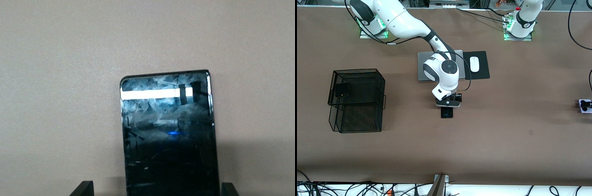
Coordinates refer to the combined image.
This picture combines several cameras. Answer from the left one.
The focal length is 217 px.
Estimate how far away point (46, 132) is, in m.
0.182
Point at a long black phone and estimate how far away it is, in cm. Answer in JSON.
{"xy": [169, 159], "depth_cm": 17.0}
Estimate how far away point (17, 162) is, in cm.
18.1
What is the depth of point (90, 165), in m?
0.180
